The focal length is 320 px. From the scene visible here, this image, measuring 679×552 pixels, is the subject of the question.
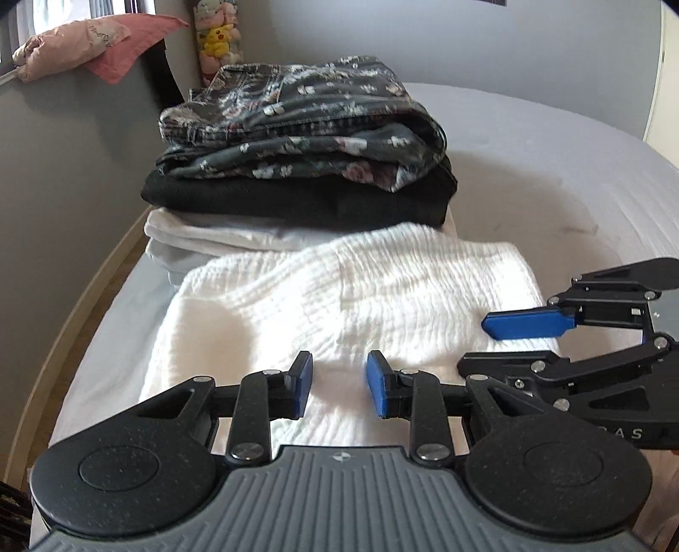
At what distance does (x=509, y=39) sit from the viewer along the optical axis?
128.9 cm

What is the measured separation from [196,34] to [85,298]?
156.4 cm

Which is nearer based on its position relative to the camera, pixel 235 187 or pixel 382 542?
pixel 382 542

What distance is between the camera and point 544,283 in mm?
288

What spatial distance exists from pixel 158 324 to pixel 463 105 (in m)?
0.907

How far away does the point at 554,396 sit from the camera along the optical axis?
101 millimetres

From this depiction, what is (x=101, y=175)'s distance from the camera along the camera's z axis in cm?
93.9

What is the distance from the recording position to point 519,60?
4.510ft

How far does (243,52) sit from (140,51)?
3.141 ft

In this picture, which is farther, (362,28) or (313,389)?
(362,28)

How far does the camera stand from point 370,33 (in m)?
1.413

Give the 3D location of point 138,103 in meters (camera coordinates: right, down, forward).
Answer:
(-0.928, -0.820, 1.052)

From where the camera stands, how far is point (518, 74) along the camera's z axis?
56.66 inches

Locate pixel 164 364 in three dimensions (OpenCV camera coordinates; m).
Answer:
(-0.098, 0.045, 0.151)

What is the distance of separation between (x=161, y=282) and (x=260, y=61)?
1.888 meters

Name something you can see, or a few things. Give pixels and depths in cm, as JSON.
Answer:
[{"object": "bed", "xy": [551, 139], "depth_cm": 61.0}, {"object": "black garment", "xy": [297, 199], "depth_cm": 22.7}, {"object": "dark floral garment", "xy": [288, 118], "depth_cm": 21.2}, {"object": "folded white textured garment", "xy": [340, 292], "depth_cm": 19.3}]

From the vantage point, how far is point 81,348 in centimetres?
82.1

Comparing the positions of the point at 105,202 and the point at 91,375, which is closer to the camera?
the point at 91,375
